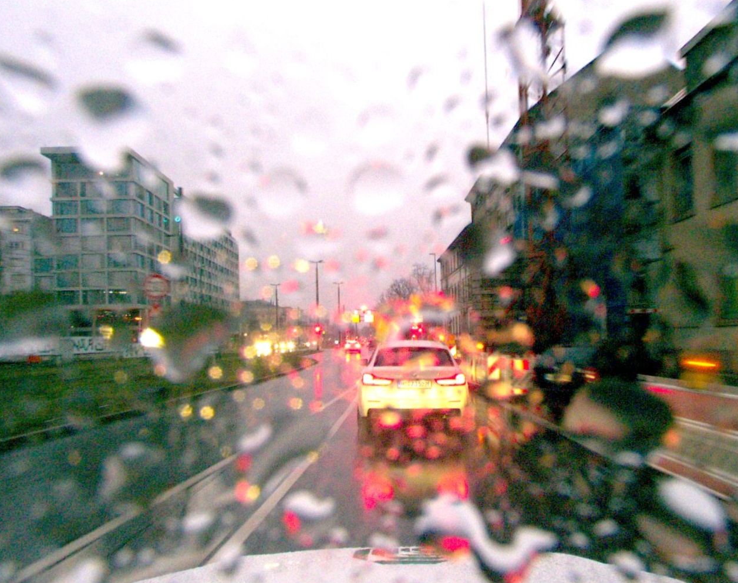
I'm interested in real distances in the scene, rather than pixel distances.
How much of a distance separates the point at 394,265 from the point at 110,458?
214 ft

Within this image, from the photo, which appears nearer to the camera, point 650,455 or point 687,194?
point 650,455

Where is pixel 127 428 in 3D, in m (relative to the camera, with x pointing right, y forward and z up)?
(-5.35, 12.73, -3.05)

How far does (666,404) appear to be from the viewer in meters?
5.47

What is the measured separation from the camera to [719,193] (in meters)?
17.0

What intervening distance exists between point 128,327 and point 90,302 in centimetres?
95

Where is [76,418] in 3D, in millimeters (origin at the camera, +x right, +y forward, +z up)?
(-5336, 10512, -2327)

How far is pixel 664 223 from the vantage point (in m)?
20.0

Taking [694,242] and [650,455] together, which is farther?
[694,242]

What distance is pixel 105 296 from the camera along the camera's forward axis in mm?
12941

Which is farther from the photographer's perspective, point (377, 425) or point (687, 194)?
point (687, 194)

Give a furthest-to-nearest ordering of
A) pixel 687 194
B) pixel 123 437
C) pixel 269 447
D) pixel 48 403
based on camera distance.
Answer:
pixel 687 194
pixel 48 403
pixel 123 437
pixel 269 447

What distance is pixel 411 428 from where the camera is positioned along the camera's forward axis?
8117mm

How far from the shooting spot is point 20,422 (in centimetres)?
1038

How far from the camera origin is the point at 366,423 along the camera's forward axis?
26.8ft

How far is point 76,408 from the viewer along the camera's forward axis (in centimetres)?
1274

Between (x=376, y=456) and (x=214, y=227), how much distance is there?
767cm

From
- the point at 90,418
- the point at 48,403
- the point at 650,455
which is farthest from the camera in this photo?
the point at 48,403

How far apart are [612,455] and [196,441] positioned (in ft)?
30.7

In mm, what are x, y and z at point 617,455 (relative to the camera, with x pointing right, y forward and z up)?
(3146, 6936, -2057)

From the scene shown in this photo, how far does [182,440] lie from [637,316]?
693 inches

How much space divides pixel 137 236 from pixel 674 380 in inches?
453

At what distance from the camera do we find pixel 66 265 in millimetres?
12686
